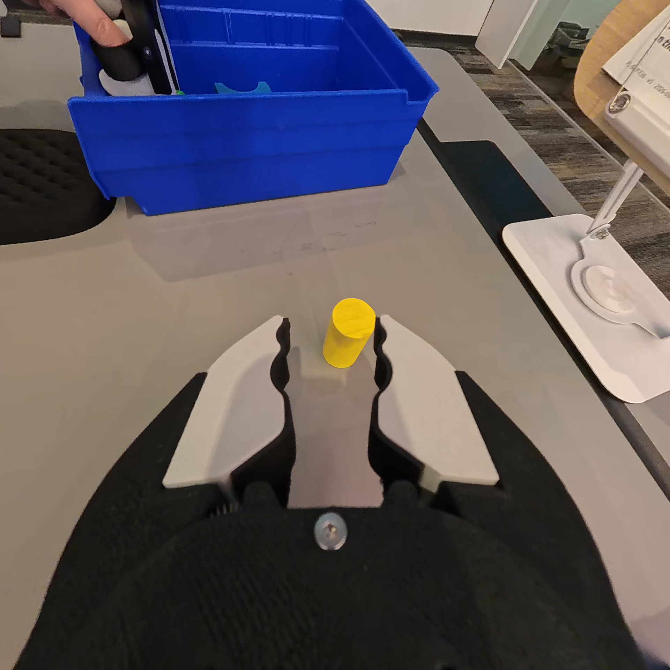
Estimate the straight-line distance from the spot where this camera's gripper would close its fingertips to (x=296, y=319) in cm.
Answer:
10.6

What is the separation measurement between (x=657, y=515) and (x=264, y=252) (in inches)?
15.64

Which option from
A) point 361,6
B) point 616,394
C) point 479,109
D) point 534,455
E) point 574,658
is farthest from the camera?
point 479,109

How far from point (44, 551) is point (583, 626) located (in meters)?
0.245

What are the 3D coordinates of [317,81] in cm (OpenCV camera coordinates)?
(-2.4, -34.4, 38.2)

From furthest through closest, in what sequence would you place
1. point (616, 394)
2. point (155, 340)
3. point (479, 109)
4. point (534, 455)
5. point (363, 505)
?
point (479, 109), point (616, 394), point (155, 340), point (363, 505), point (534, 455)

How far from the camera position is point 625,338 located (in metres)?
0.294

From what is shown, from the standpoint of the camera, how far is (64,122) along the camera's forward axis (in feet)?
0.985

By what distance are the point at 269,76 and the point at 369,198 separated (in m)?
0.214

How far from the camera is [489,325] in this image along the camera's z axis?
278 mm

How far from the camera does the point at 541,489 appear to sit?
0.061m

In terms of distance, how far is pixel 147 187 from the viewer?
23.9cm

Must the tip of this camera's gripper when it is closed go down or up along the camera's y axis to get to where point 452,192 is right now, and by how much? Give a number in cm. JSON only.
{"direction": "up", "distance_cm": 17.5}

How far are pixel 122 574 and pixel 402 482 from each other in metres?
0.053

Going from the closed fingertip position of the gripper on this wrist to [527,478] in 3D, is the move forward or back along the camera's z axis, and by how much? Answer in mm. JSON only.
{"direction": "back", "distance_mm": 82}

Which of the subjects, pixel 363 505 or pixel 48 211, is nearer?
pixel 363 505

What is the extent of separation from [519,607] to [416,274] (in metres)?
0.275

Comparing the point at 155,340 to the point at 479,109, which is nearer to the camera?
the point at 155,340

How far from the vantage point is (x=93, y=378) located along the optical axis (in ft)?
0.656

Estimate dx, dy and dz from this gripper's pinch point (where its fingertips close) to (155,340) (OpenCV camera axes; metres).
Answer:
(-0.138, 0.011, 0.074)

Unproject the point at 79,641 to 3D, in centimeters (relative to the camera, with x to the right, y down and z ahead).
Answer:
(-3.5, 4.2, 3.9)

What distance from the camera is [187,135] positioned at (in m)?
0.211

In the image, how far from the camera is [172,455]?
6.7 cm

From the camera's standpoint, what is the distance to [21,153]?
0.819 ft

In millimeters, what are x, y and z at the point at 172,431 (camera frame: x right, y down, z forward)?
(-42, 25, 73)

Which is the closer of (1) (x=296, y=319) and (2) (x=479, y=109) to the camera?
(1) (x=296, y=319)

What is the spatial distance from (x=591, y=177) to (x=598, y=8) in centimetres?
217.9
